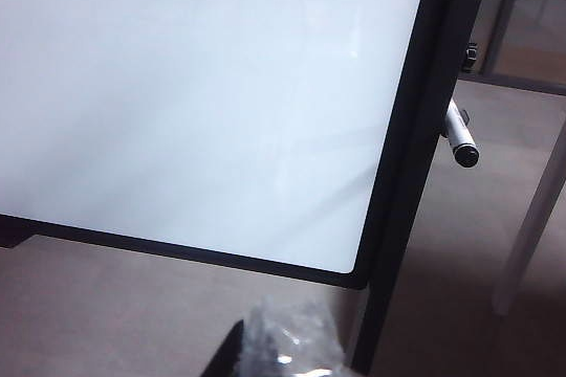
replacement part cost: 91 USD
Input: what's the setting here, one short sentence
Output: It's indoors, with a plain greyish floor in the background.
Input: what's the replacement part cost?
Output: 91 USD
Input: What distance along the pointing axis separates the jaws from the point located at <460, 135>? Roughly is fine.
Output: Close to 228 millimetres.
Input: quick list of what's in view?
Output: white board with dark frame, silver cylinder with black end, crinkled clear plastic
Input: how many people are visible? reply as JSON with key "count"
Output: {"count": 0}
